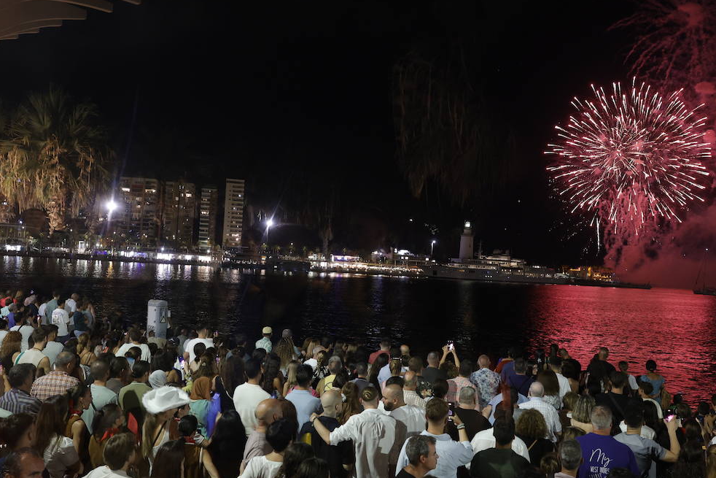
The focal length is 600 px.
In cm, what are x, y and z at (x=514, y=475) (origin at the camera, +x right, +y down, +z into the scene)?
(107, 162, 418)

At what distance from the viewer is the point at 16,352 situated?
747 cm

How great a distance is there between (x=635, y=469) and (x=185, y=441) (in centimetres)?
357

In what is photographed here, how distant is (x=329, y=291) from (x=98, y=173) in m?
26.9

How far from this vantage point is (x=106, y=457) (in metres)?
3.45

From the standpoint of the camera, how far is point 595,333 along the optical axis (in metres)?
38.1

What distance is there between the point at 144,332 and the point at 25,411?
6448 mm

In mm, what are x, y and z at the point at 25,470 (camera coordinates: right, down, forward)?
(-1694, 1177, 3000)

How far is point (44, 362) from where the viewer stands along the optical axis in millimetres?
7070

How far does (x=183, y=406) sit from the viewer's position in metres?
5.25

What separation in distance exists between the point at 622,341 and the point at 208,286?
26.9 metres

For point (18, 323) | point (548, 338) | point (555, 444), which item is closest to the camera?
point (555, 444)

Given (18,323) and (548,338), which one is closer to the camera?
(18,323)

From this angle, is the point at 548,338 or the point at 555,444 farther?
the point at 548,338

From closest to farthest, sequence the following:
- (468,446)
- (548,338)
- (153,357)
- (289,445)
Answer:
(289,445) → (468,446) → (153,357) → (548,338)

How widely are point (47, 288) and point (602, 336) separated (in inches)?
1240

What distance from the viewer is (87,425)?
17.2 feet

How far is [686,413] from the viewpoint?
8615mm

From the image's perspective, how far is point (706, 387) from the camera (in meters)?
23.1

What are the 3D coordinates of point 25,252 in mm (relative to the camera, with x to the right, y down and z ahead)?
(-34080, 1442, 60636)

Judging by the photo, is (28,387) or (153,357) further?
(153,357)

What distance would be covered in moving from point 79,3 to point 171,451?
28442mm

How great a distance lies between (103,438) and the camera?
4.55 metres
